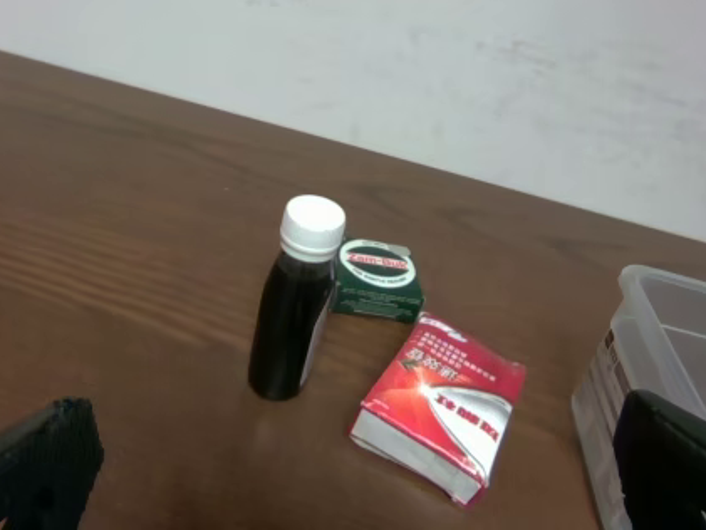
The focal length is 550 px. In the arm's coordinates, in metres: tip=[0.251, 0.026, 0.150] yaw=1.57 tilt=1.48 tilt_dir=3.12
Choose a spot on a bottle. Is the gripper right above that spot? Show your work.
Bottle: at (294, 306)
Where the gripper would land: below the image
Gap right in the image ≈ -0.002 m
Gap up in the image ≈ 0.144 m
Image right, in the arm's axes = (cos(yaw), sin(yaw)) = (cos(1.57), sin(1.57)) = (0.001, 1.000)
Image up, in the arm's axes = (-sin(yaw), cos(yaw)) = (-1.000, 0.001)
Move = gap right × image right + gap up × image up = -0.002 × (0.001, 1.000) + 0.144 × (-1.000, 0.001) = (-0.144, -0.002) m
New position = tip + move = (0.251, 0.026) + (-0.144, -0.002) = (0.107, 0.024) m
Distance to move = √((-0.144)² + (-0.002)²) = 0.144 m
Lined up (within 0.02 m)? 0.144 ≥ 0.02, so no
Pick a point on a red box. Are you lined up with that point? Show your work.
Red box: at (431, 421)
Where the gripper would land: below the image
Gap right in the image ≈ 0.076 m
Gap up in the image ≈ 0.116 m
Image right, in the arm's axes = (cos(yaw), sin(yaw)) = (cos(1.57), sin(1.57)) = (0.001, 1.000)
Image up, in the arm's axes = (-sin(yaw), cos(yaw)) = (-1.000, 0.001)
Move = gap right × image right + gap up × image up = 0.076 × (0.001, 1.000) + 0.116 × (-1.000, 0.001) = (-0.116, 0.076) m
New position = tip + move = (0.251, 0.026) + (-0.116, 0.076) = (0.135, 0.102) m
Distance to move = √((-0.116)² + 0.076²) = 0.139 m
Lined up (within 0.02 m)? 0.139 ≥ 0.02, so no
